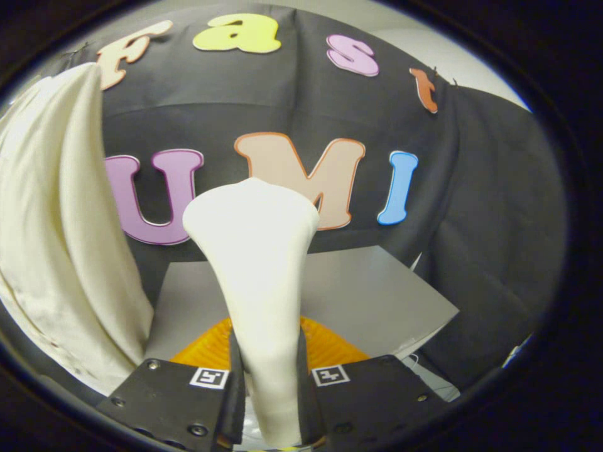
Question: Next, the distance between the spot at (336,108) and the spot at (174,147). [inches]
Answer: roughly 16.7 inches

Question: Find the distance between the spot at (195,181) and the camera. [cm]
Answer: roughly 42.2 centimetres

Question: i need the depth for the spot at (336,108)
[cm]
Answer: roughly 46.7 centimetres

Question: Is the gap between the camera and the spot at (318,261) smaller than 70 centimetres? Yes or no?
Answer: yes

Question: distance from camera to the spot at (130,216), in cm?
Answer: roughly 40.3 centimetres

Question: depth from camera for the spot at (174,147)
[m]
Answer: roughly 0.365 metres

